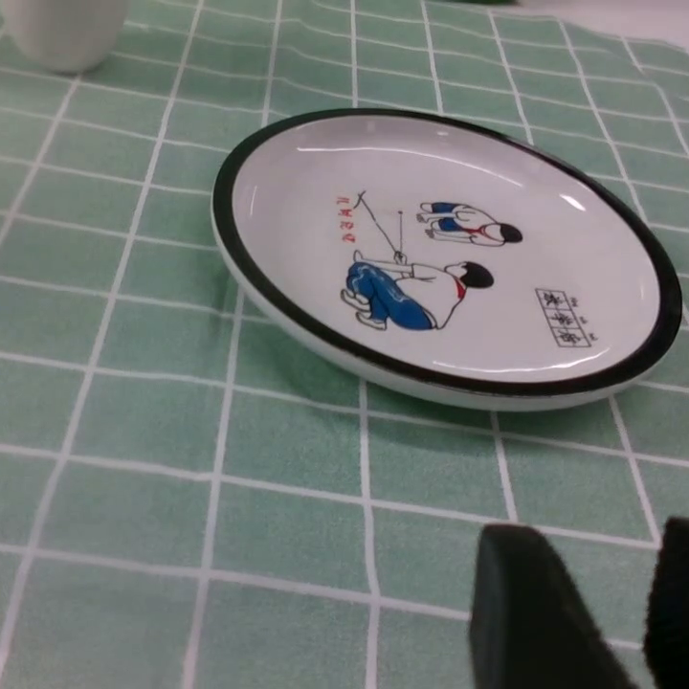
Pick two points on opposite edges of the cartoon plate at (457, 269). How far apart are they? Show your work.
Physical size ≈ 19.3 cm
Edges: (217, 181), (673, 340)
Apparent size = √((673 - 217)² + (340 - 181)²) = 483 px
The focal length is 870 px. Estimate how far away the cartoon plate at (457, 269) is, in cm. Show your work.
Depth = focal length · physical size / apparent size = 870 · 19.3 / 483 = 34.8 cm
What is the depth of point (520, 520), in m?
0.290
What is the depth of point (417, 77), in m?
0.532
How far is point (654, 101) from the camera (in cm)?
57.1
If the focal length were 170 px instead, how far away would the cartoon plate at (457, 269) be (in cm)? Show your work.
Depth = focal length · physical size / apparent size = 170 · 19.3 / 483 = 6.8 cm
